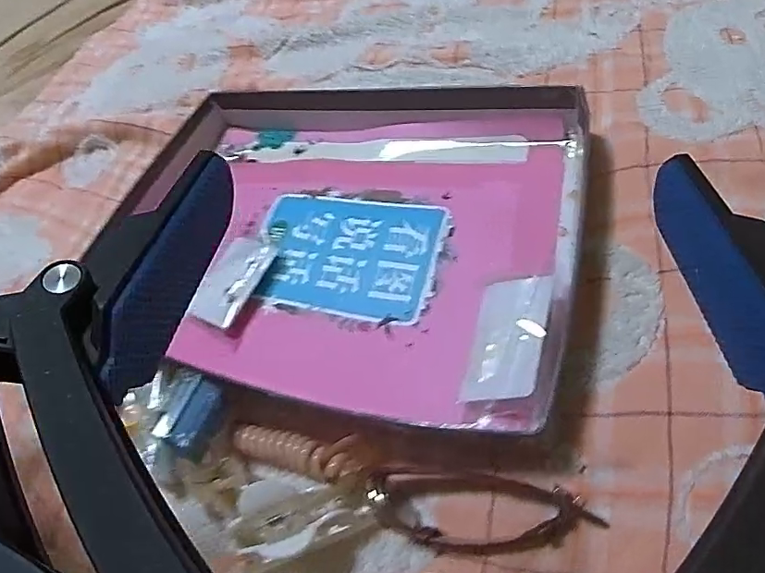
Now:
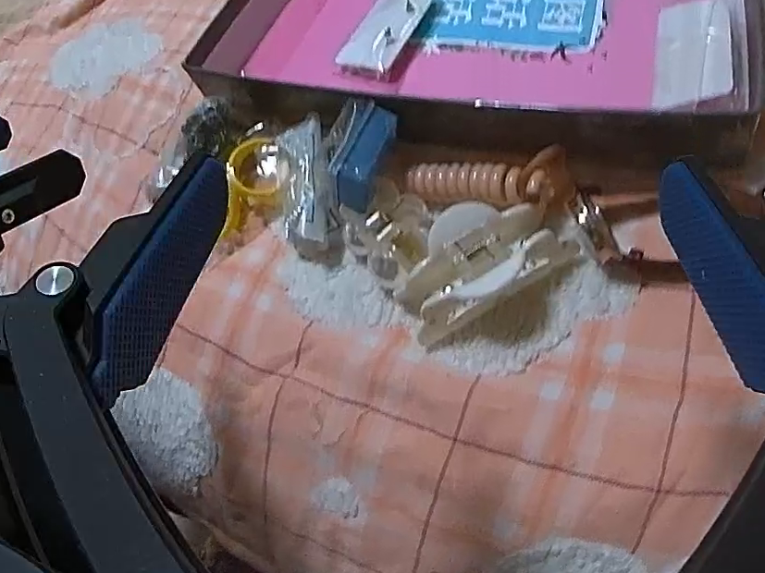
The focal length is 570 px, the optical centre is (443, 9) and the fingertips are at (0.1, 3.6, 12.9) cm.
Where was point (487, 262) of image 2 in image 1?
[287, 530]
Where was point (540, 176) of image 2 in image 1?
[341, 458]
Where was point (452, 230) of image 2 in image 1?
[259, 499]
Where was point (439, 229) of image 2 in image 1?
[248, 497]
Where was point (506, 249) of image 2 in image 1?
[305, 520]
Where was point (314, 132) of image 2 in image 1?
[159, 382]
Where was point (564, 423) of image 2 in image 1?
out of view
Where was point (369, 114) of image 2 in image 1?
[195, 386]
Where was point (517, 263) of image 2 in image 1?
[310, 536]
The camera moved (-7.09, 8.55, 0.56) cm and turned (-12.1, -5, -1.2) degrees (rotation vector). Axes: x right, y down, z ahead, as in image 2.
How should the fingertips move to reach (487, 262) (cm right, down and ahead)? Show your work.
Same point in image 1: (287, 530)
Lens distortion: too large to triangulate
Estimated depth ~ 19.6 cm
Right of the camera ~ 1.6 cm
Down from the camera ~ 9.4 cm
From the fingertips = (right, down, depth) - fingertips = (1.6, 9.4, 19.6) - (0.1, 3.6, 12.9) = (1.5, 5.8, 6.7) cm
Between the fingers? no
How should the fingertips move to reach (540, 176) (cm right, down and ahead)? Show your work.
Same point in image 1: (341, 458)
Lens distortion: too large to triangulate
Estimated depth ~ 22.5 cm
Right of the camera ~ 4.0 cm
Down from the camera ~ 6.9 cm
From the fingertips = (right, down, depth) - fingertips = (4.0, 6.9, 22.5) - (0.1, 3.6, 12.9) = (3.9, 3.3, 9.6) cm
Between the fingers? no
